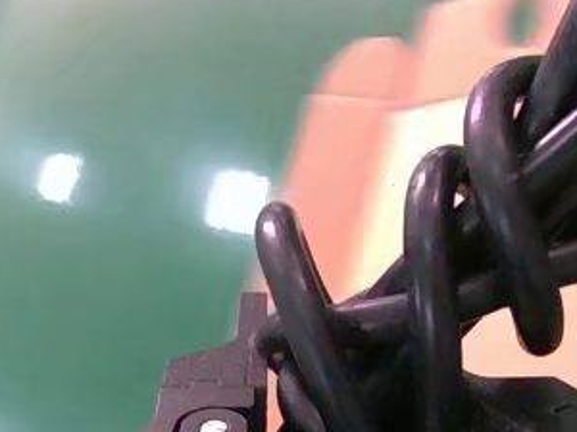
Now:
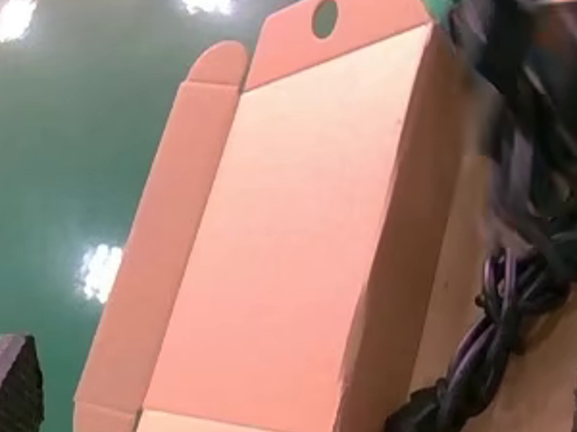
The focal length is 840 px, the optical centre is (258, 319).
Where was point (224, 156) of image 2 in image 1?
[367, 204]
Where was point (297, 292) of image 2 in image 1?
out of view
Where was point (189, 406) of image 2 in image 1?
out of view
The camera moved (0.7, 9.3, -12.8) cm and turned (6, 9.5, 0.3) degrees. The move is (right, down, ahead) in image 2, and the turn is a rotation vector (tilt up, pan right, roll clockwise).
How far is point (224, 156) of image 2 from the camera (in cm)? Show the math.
Same point in image 1: (367, 204)
Lens distortion: small
Corrected for the turn = (367, 204) rotated by (-6, -9.5, -0.3) degrees = (226, 293)
Shift in y = 293 - 156 = 137 px
Pixels from centre = 293 - 319 = -26 px
Depth = (focal length · move down - pixels from centre · move ahead) / shift = (840 · 9.3 - (-26) · (-12.8)) / 137 = (7812 - 332.8) / 137 = 7479.2 / 137 = 54.6 cm
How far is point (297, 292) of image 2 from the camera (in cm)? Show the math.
Same point in image 1: out of view, so can't triangulate
Depth ≈ 44.8 cm
